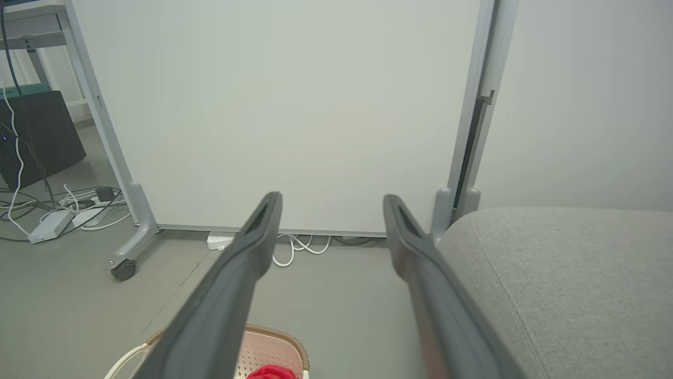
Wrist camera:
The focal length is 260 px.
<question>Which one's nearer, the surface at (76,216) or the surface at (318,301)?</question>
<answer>The surface at (318,301).</answer>
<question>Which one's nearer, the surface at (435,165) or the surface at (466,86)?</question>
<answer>The surface at (466,86).</answer>
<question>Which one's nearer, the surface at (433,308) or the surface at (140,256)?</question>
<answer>The surface at (433,308).</answer>
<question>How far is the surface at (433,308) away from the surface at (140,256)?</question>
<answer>106.0 centimeters.</answer>
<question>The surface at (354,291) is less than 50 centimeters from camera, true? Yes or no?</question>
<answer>No.</answer>
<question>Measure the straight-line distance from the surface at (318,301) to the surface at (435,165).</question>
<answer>48.0 centimeters.</answer>
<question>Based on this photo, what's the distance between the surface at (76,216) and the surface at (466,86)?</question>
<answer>153.1 centimeters.</answer>
